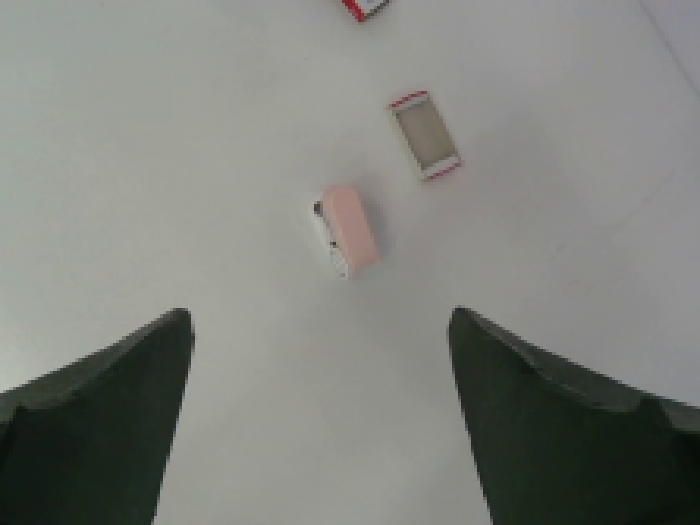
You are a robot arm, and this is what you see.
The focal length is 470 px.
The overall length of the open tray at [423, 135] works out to 2.7 inches.
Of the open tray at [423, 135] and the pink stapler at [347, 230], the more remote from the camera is the open tray.
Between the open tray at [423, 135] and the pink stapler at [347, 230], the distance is 4.9 inches.
